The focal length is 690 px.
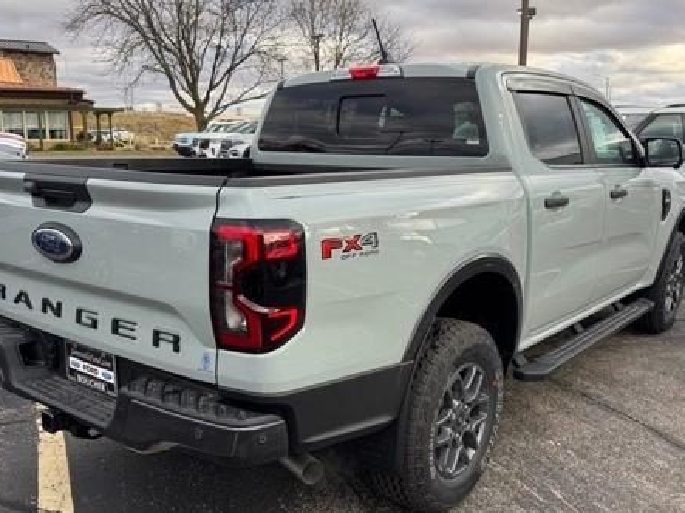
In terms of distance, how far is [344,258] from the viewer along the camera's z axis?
7.24ft

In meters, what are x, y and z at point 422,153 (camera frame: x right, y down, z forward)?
(0.40, -0.51, 3.53)

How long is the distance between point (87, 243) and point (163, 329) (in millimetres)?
446

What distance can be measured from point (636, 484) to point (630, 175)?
81.7 inches

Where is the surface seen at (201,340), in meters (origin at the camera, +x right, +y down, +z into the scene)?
(-0.44, 0.27, 2.14)

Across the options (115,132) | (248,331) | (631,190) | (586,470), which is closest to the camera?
(248,331)

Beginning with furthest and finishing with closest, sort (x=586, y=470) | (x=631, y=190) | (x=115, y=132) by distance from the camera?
(x=115, y=132)
(x=631, y=190)
(x=586, y=470)

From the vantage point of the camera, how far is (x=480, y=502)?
3.09 metres

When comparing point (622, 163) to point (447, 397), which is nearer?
point (447, 397)

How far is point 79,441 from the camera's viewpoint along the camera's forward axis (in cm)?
359

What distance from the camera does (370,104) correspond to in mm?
3771

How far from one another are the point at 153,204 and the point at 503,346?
1945 millimetres

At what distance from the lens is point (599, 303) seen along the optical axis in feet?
14.6

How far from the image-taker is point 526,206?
325cm

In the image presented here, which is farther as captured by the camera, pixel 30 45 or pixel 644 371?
pixel 30 45

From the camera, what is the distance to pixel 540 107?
374 cm

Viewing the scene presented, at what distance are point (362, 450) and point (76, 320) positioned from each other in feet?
3.93

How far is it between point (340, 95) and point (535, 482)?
7.46 feet

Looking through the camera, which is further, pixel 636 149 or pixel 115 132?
pixel 115 132

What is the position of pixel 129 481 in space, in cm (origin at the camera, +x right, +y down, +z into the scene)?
(-101, 106, 317)

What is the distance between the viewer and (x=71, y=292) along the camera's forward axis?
255cm

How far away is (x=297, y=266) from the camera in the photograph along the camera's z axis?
2.07 m

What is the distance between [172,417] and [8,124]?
37.6 meters
